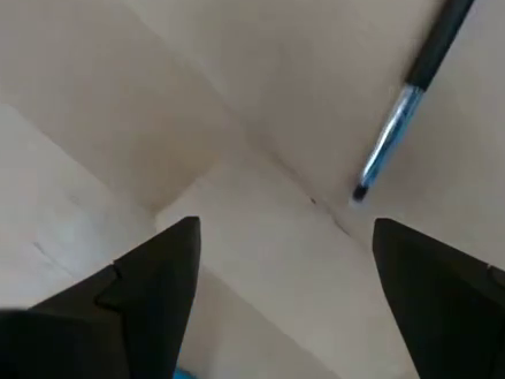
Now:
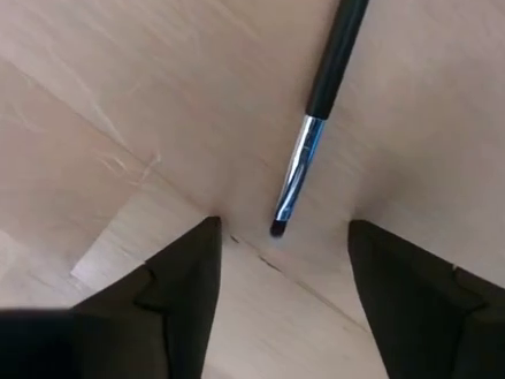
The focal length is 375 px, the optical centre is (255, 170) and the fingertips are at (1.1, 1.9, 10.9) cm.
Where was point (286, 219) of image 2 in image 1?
[368, 185]
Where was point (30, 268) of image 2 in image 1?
[116, 217]
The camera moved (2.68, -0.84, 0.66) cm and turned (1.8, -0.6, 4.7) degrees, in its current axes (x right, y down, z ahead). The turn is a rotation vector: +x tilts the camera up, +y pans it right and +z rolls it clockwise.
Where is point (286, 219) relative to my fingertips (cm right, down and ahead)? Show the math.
Match in image 1: (368, 185)
Lens distortion: small
Corrected for the turn = (368, 185) rotated by (-1.8, 0.6, -4.7) degrees = (374, 187)
Shift in x = 374 - 286 = 88 px
Pixels from centre = 374 - 255 = 119 px
Depth = (focal length × move right - pixels from centre × move ahead) / shift = (375 × 2.68 - 119 × 0.66) / 88 = (1005 - 78.54) / 88 = 926.46 / 88 = 10.5 cm
Right of the camera = (x - centre x) × depth / focal length = (286 - 255) × 10.5 / 375 = 0.9 cm
Down from the camera = (y - centre y) × depth / focal length = (219 - 170) × 10.5 / 375 = 1.4 cm
Offset = (right, down, depth) - fingertips = (0.9, 1.4, 10.5) - (1.1, 1.9, 10.9) = (-0.2, -0.5, -0.4) cm
Would the fingertips close on that exact spot? yes
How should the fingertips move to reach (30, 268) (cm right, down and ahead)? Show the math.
Match in image 1: (116, 217)
Lens distortion: small
Corrected for the turn = (116, 217) rotated by (-1.8, 0.6, -4.7) degrees = (125, 240)
Shift in x = 125 - 30 = 95 px
Pixels from centre = 125 - 255 = -130 px
Depth = (focal length × move right - pixels from centre × move ahead) / shift = (375 × 2.68 - (-130) × 0.66) / 95 = (1005 - (-85.8)) / 95 = 1090.8 / 95 = 11.5 cm
Right of the camera ≈ -7.0 cm
Down from the camera ≈ 3.1 cm
Offset = (right, down, depth) - fingertips = (-7.0, 3.1, 11.5) - (1.1, 1.9, 10.9) = (-8.1, 1.2, 0.6) cm
Would the fingertips close on that exact spot? no
